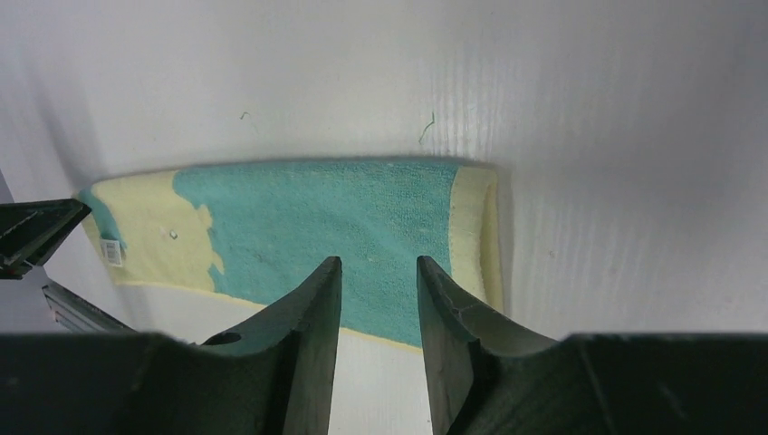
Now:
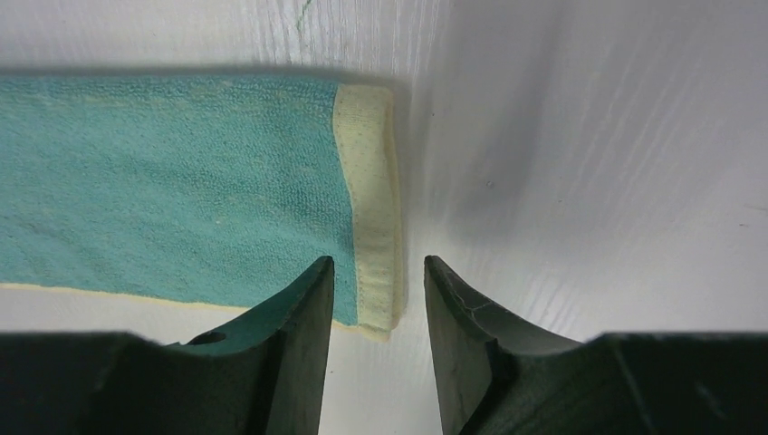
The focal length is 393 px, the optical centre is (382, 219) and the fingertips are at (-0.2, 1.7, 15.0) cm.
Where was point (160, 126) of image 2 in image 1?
[345, 190]
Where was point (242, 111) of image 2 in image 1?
[395, 181]
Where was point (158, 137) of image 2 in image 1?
[342, 197]
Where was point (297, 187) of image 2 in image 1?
[422, 238]
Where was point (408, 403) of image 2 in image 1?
out of view
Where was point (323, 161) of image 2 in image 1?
[438, 221]
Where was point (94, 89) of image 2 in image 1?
[316, 167]
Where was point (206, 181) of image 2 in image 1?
[365, 230]
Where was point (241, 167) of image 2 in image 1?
[387, 222]
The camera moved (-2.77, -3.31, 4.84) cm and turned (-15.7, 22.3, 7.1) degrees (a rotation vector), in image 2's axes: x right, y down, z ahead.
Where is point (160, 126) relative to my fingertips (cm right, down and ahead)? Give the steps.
Same point in image 1: (345, 190)
Lens distortion: small
Corrected for the turn = (345, 190) rotated by (15.7, -22.3, -7.1) degrees = (155, 81)
Disparity in y = 81 - 126 = -45 px
Pixels from centre = 81 - 219 = -138 px
Depth = (focal length × move down - pixels from centre × move ahead) / disparity = (393 × (-3.31) - (-138) × 4.84) / (-45) = (-1300.83 - (-667.92)) / (-45) = -632.91 / (-45) = 14.1 cm
Right of the camera = (x - centre x) × depth / focal length = (160 - 382) × 14.1 / 393 = -8.0 cm
Down from the camera = (y - centre y) × depth / focal length = (126 - 219) × 14.1 / 393 = -3.3 cm
Offset = (right, down, depth) - fingertips = (-8.0, -3.3, 14.1) - (-0.2, 1.7, 15.0) = (-7.8, -5.0, -0.9) cm
Would the fingertips close on that exact spot? no
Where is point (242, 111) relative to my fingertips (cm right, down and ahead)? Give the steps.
Same point in image 1: (395, 181)
Lens distortion: small
Corrected for the turn = (395, 181) rotated by (15.7, -22.3, -7.1) degrees = (217, 67)
Disparity in y = 67 - 111 = -44 px
Pixels from centre = 67 - 219 = -152 px
Depth = (focal length × move down - pixels from centre × move ahead) / disparity = (393 × (-3.31) - (-152) × 4.84) / (-44) = (-1300.83 - (-735.68)) / (-44) = -565.15 / (-44) = 12.8 cm
Right of the camera = (x - centre x) × depth / focal length = (242 - 382) × 12.8 / 393 = -4.6 cm
Down from the camera = (y - centre y) × depth / focal length = (111 - 219) × 12.8 / 393 = -3.5 cm
Offset = (right, down, depth) - fingertips = (-4.6, -3.5, 12.8) - (-0.2, 1.7, 15.0) = (-4.4, -5.2, -2.2) cm
Would the fingertips close on that exact spot? no
